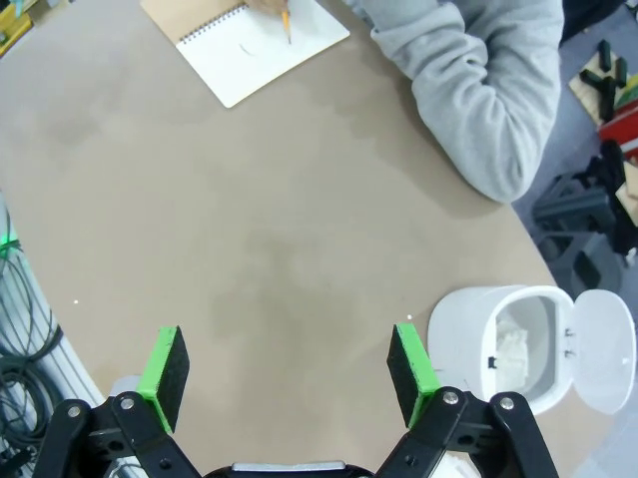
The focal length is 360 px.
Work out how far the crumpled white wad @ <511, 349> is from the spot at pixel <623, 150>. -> 67.6 inches
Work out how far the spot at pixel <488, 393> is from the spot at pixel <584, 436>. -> 14.9 inches
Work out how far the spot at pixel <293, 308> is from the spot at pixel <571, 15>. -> 69.8 inches
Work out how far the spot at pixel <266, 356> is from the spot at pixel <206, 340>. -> 2.9 inches
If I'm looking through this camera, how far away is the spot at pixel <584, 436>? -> 17.0 inches
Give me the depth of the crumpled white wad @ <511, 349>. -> 13.8 inches
